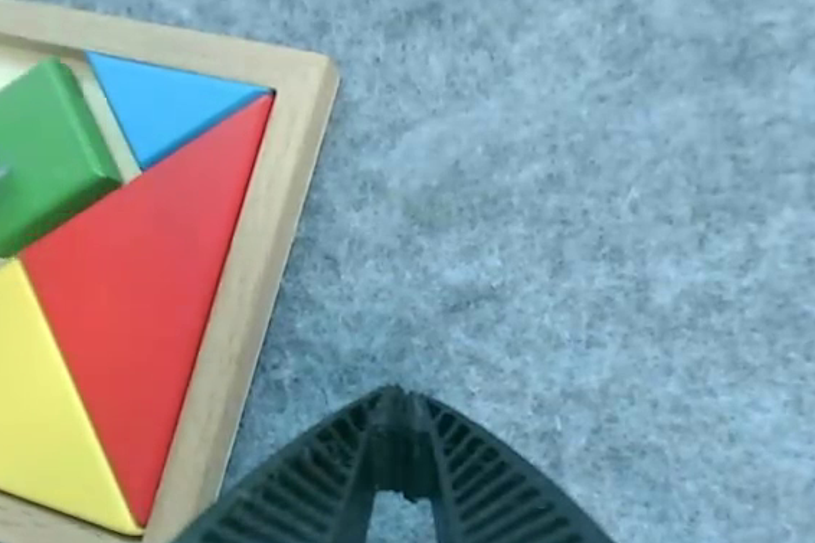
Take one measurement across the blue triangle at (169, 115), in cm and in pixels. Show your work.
True size ≈ 2.1 cm
Endpoints: (160, 159), (179, 69)
Apparent size = √((179 - 160)² + (159 - 69)²) = 92 px
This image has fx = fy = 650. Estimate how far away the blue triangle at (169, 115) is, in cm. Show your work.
Distance = focal length · true size / apparent size = 650 · 2.1 / 92 = 14.8 cm
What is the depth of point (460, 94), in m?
0.144
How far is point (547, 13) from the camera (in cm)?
14.4
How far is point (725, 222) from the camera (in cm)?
13.2
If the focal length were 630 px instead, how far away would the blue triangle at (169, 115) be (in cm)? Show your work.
Distance = focal length · true size / apparent size = 630 · 2.1 / 92 = 14.4 cm
